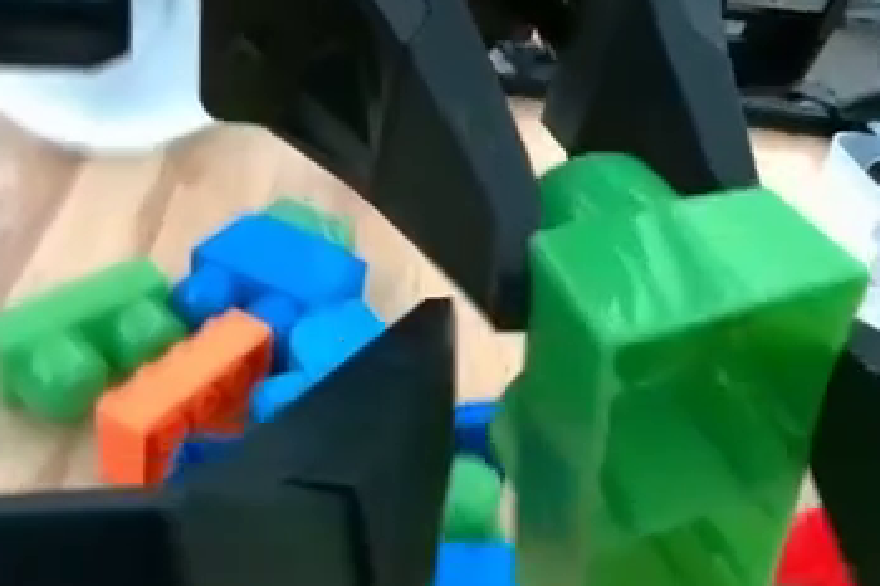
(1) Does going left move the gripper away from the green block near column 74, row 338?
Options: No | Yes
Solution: No
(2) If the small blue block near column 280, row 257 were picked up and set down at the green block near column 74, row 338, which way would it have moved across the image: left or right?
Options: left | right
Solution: left
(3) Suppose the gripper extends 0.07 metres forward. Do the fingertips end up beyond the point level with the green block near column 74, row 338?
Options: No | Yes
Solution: No
